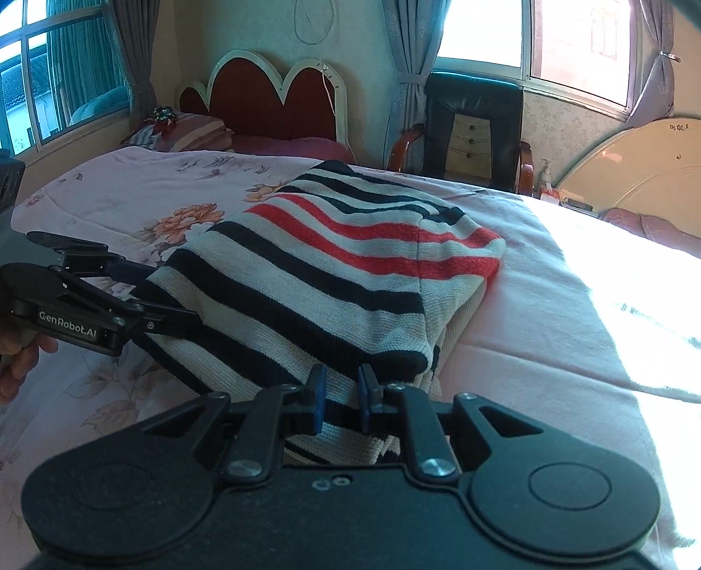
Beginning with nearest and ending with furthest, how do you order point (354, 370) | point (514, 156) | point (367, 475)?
point (367, 475)
point (354, 370)
point (514, 156)

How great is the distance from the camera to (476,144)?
1273mm

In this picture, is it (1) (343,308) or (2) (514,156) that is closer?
(1) (343,308)

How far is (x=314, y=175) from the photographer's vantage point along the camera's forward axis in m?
0.344

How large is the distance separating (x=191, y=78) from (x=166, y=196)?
2283mm

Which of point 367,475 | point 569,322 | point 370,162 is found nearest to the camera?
point 367,475

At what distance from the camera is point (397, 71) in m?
1.265

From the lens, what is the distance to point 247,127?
186.4 cm

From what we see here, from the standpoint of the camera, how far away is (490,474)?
0.053 metres

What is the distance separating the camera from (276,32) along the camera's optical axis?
1439 millimetres

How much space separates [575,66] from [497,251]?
5.116 feet

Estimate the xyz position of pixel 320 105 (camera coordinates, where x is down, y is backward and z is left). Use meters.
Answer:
(-1.077, -1.586, 0.131)

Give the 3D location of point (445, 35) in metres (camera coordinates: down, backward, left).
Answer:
(-1.290, -1.157, -0.500)

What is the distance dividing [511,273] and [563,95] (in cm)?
147.6

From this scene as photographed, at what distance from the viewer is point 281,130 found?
5.858 ft

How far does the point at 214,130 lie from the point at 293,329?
193.0 cm

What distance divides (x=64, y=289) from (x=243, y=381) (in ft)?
0.405

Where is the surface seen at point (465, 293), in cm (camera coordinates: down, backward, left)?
(-0.4, -20.5, -8.0)

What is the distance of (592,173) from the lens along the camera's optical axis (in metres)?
1.133

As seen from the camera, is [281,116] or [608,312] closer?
[608,312]

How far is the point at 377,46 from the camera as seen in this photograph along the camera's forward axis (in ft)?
4.288

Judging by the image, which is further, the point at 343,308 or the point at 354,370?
the point at 343,308

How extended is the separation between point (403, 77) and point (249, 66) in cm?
101.9
